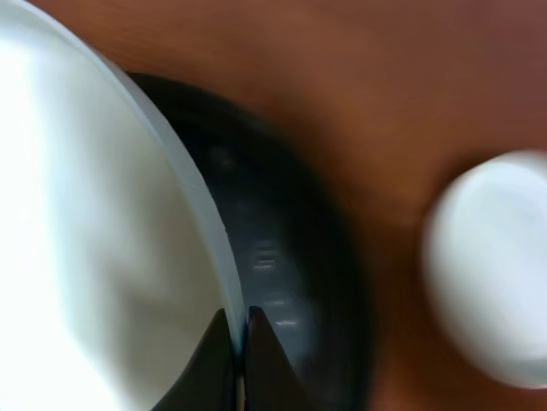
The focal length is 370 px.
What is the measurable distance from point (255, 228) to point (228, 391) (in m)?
0.217

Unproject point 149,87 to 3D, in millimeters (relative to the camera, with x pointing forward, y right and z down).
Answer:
(287, -100, -95)

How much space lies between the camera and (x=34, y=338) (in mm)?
154

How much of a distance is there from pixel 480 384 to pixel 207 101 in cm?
30.8

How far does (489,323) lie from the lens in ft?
1.013

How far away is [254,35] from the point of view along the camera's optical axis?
0.329 m

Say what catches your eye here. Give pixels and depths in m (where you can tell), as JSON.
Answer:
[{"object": "tray", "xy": [295, 251], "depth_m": 0.283}, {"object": "plate", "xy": [45, 217]}]

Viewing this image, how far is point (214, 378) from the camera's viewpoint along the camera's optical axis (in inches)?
2.39

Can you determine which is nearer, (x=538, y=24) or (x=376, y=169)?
(x=376, y=169)

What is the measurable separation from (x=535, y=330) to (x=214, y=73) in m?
0.334

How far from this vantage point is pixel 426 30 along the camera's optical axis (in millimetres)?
384

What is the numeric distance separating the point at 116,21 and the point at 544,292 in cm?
42.3

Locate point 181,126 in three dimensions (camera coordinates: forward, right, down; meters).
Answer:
(0.283, -0.072, -0.062)

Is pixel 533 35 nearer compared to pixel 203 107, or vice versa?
pixel 203 107

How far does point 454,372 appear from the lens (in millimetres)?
299

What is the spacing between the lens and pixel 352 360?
0.273 m

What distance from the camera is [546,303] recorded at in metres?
0.328
